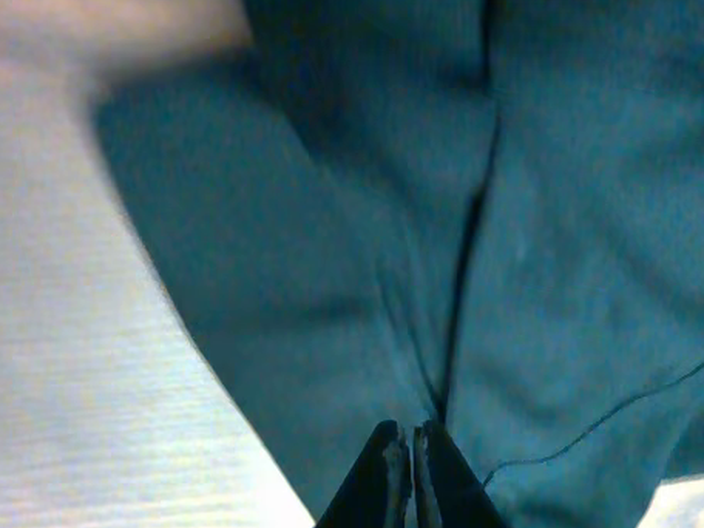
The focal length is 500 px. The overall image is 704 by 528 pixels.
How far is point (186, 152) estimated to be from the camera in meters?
0.151

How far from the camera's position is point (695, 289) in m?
0.170

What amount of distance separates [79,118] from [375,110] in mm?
82

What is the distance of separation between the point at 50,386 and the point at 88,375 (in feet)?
0.046

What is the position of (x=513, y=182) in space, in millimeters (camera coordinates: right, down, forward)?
(52, -26, 156)

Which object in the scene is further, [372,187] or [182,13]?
[372,187]

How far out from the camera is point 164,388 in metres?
0.183

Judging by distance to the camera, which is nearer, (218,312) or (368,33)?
(368,33)

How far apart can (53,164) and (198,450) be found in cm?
11.0

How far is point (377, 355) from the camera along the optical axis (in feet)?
0.595

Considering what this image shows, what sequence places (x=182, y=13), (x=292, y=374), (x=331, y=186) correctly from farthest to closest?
(x=292, y=374), (x=331, y=186), (x=182, y=13)

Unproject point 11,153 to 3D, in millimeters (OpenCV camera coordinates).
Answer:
(-95, -31, 152)

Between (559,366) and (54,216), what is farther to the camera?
(559,366)

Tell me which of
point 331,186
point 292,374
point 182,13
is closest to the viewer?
point 182,13

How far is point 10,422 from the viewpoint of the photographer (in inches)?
7.41

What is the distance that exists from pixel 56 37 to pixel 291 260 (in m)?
0.085

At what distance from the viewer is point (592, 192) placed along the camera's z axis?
0.156m

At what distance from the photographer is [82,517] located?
20.6 cm

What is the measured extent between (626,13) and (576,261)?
0.078m

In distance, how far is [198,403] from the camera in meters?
0.186

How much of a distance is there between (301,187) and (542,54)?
8.2 cm

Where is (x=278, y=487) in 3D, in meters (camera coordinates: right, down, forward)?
(-0.028, 0.088, 0.202)

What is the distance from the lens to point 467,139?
151 mm
